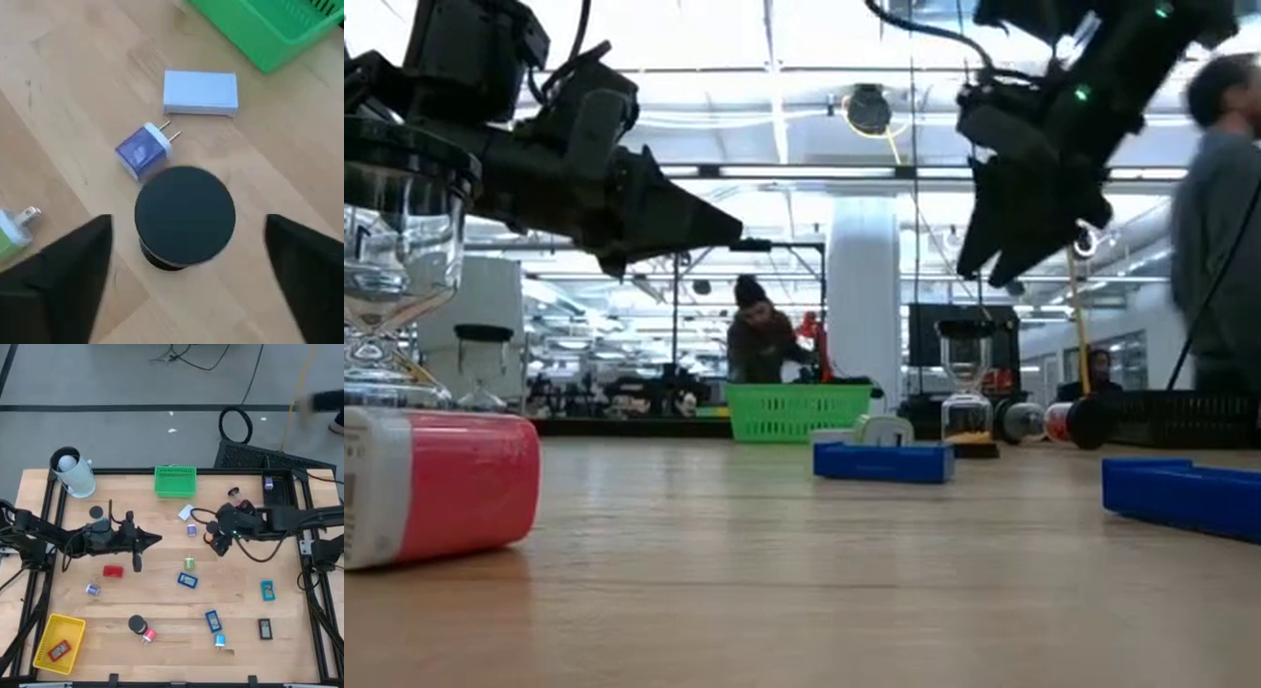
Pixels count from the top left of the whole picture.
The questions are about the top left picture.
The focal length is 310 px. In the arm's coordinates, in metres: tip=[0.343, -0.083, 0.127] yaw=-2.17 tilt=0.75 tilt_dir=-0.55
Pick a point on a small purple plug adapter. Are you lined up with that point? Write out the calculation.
Small purple plug adapter: at (141, 151)
Where the gripper would land if it went straight down: (185, 241)
Error right in the picture ≈ -0.027 m
Error up in the picture ≈ 0.076 m
Picture right, in the arm's axes = (cos(yaw), sin(yaw)) = (cos(-2.17), sin(-2.17)) = (-0.564, -0.826)
Picture up, in the arm's axes = (-sin(yaw), cos(yaw)) = (0.826, -0.564)
Move = error right × picture right + error up × picture up = -0.027 × (-0.564, -0.826) + 0.076 × (0.826, -0.564) = (0.078, -0.021) m
Goal = tip + move = (0.343, -0.083) + (0.078, -0.021) = (0.421, -0.104) m
Distance to move = √(0.078² + (-0.021)²) = 0.081 m
Lined up (within 0.02 m)? 0.081 ≥ 0.02, so no
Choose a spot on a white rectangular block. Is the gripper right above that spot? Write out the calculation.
White rectangular block: at (200, 93)
Where the gripper would land if it went straight down: (185, 241)
Error right in the picture ≈ 0.019 m
Error up in the picture ≈ 0.135 m
Picture right, in the arm's axes = (cos(yaw), sin(yaw)) = (cos(-2.17), sin(-2.17)) = (-0.564, -0.826)
Picture up, in the arm's axes = (-sin(yaw), cos(yaw)) = (0.826, -0.564)
Move = error right × picture right + error up × picture up = 0.019 × (-0.564, -0.826) + 0.135 × (0.826, -0.564) = (0.101, -0.092) m
Goal = tip + move = (0.343, -0.083) + (0.101, -0.092) = (0.444, -0.175) m
Distance to move = √(0.101² + (-0.092)²) = 0.137 m
Lined up (within 0.02 m)? 0.137 ≥ 0.02, so no
